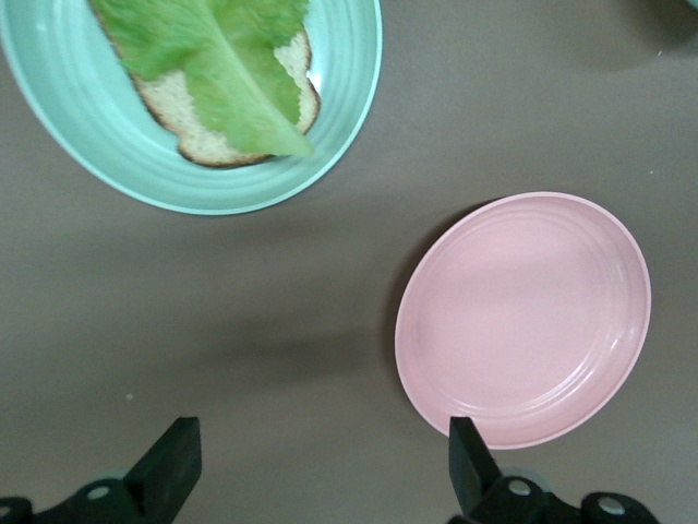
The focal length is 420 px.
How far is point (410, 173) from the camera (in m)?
0.290
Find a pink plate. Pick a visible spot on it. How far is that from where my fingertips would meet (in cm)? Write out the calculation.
Where the fingertips would meet: pixel (325, 426), depth ≈ 16.4 cm
Pink plate: pixel (524, 320), depth ≈ 32.5 cm
Ahead = object depth - fingertip depth = 32.5 - 16.4 = 16.1 cm
Right of the fingertips ≈ 14.3 cm
Down from the fingertips ≈ -2.1 cm
Distance = √(ahead² + right² + down²) = √(16.1² + 14.3² + (-2.1)²) = 21.6 cm
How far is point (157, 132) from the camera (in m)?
0.250
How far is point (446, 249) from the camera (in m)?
0.288
